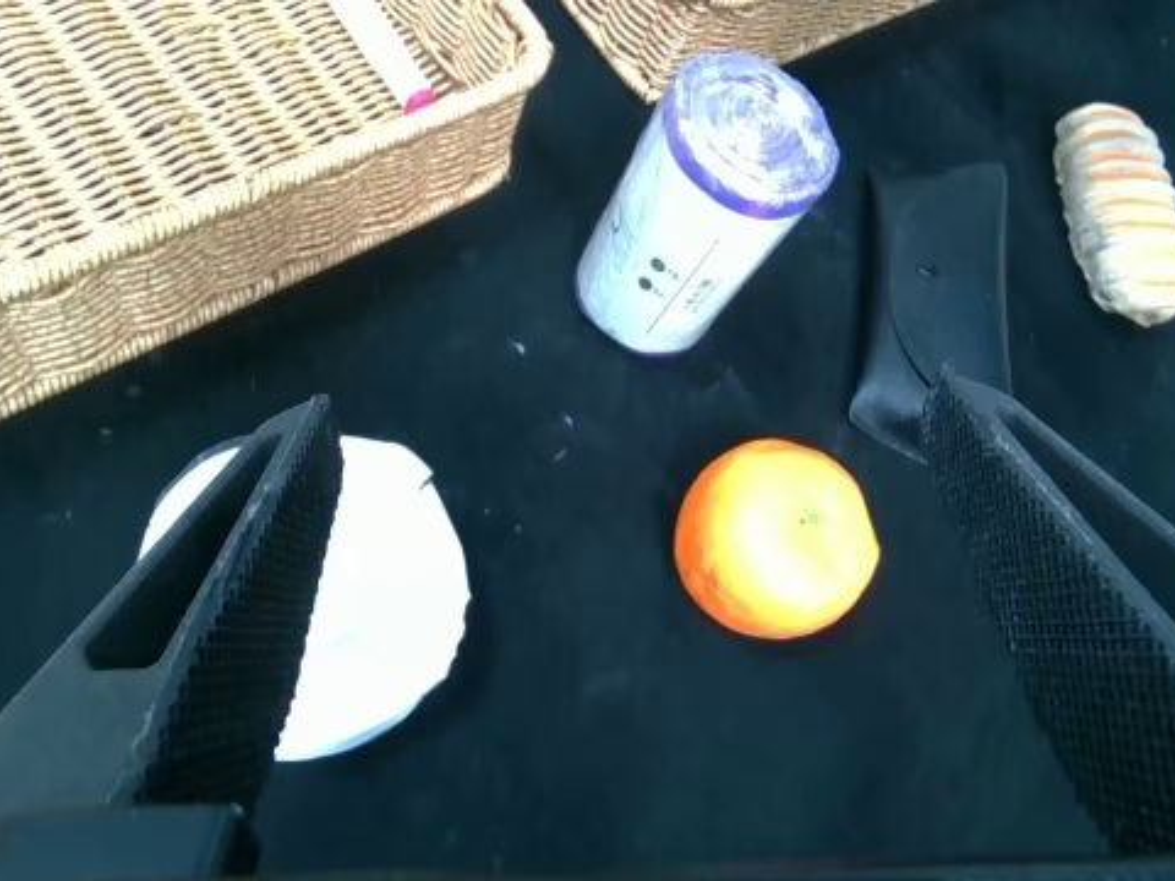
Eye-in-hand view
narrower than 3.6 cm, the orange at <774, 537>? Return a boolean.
False
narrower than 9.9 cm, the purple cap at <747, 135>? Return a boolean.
True
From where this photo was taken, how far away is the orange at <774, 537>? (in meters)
Approx. 0.280 m.
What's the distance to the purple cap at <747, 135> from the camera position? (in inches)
Approx. 10.2 in.
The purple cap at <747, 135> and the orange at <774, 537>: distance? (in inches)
Approx. 5.4 in.
